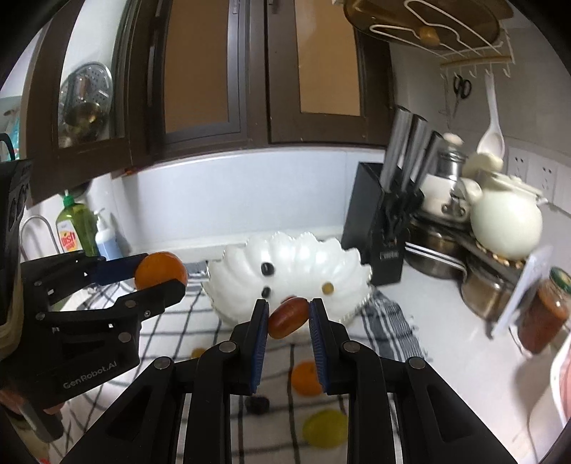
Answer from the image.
Point (x=288, y=345) is at a depth of 11.9 inches.
The small reddish-brown oval fruit near (x=288, y=317) is at a depth of 4.6 inches.
Point (x=297, y=225) is at a depth of 21.4 inches.
The green fruit near (x=325, y=428) is at a depth of 6.1 inches.
Point (x=242, y=90) is at a depth of 19.4 inches.
Point (x=369, y=109) is at a depth of 19.3 inches.
From where the picture was taken, point (x=384, y=265) is about 15.7 inches away.
The distance between the lens and point (x=386, y=206) is 13.0 inches.
